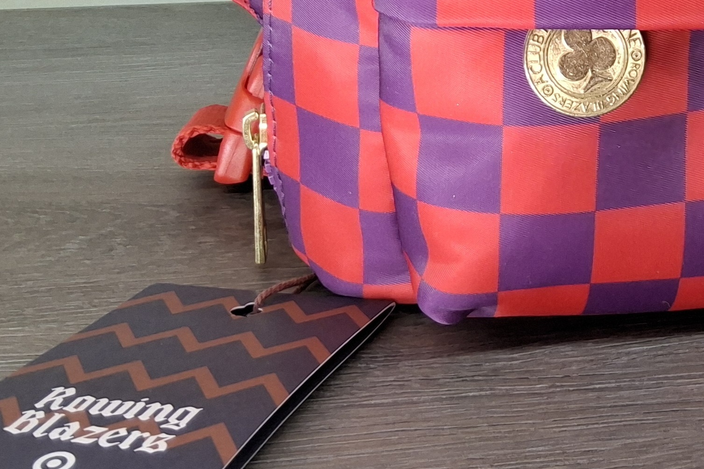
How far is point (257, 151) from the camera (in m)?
0.256
